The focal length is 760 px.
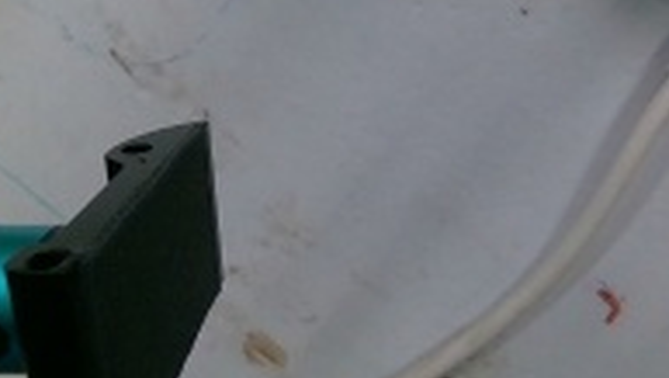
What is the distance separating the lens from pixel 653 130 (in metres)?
0.20

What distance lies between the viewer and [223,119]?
0.25m

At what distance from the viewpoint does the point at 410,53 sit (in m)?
0.23

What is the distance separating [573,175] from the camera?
0.730 ft

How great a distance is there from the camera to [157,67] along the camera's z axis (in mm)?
248

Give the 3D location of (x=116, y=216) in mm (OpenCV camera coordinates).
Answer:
(-23, 3, 85)

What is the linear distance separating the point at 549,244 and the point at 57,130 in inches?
6.51

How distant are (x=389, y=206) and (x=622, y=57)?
0.08 m

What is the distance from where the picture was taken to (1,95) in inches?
10.34

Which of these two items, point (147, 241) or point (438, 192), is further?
point (438, 192)

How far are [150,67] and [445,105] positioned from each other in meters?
0.10

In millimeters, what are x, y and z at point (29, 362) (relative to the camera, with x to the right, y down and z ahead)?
(-30, 17, 78)

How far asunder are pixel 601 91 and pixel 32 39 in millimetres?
184

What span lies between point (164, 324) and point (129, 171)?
0.064 feet

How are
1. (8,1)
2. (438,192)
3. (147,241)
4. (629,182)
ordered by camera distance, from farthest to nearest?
(8,1) > (438,192) > (629,182) > (147,241)

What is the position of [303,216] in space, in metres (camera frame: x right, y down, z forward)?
(-0.009, 0.009, 0.245)

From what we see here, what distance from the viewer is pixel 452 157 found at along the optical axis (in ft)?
0.76

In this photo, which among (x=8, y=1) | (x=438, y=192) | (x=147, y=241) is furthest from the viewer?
(x=8, y=1)

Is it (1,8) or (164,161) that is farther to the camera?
(1,8)

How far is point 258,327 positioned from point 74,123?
0.299 feet

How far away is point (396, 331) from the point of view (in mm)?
243

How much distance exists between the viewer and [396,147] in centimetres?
23.4

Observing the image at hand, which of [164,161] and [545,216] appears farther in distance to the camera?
[545,216]
